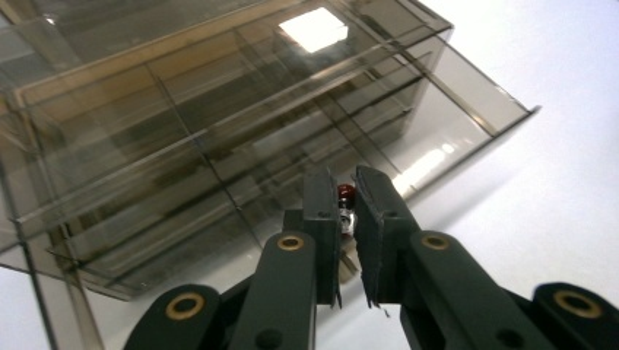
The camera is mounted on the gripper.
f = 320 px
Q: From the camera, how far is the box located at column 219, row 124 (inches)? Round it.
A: 5 inches
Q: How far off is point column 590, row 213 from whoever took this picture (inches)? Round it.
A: 9 inches
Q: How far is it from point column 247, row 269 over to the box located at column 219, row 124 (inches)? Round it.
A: 4 inches
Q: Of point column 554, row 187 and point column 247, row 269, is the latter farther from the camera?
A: no
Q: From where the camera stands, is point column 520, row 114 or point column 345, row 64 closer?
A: point column 345, row 64
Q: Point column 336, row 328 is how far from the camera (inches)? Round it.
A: 8 inches
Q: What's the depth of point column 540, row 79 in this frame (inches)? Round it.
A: 12 inches
